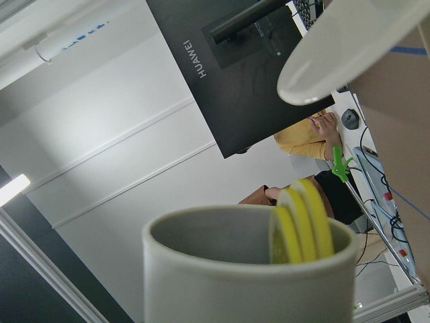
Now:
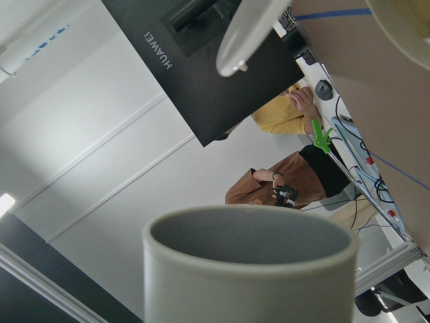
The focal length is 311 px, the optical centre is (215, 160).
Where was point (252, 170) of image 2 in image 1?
[264, 187]
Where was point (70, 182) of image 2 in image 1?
[85, 173]
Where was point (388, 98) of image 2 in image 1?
[420, 138]
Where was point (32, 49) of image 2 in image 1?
[70, 40]
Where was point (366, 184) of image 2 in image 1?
[380, 219]
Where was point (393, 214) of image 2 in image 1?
[404, 254]
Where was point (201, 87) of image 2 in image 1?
[231, 99]
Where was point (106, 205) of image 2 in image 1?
[116, 200]
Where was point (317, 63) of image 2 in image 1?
[348, 92]
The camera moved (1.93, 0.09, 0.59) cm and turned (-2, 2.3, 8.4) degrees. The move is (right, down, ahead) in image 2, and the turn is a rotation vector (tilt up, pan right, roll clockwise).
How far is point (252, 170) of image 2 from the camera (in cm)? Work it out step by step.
Same point in image 1: (264, 187)
Lens distortion: small
Without the rotation = (264, 187) rotated by (2, -2.3, -8.4) degrees = (254, 170)
Parallax in x = 254 - 252 = 2 px, too small to triangulate
Depth by eye ≈ 217.6 cm
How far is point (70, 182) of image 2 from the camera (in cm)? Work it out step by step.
Same point in image 1: (85, 173)
Lens distortion: small
Without the rotation = (85, 173) rotated by (2, -2.3, -8.4) degrees = (73, 182)
Parallax in x = 73 - 70 = 3 px, too small to triangulate
Depth by eye ≈ 274.3 cm
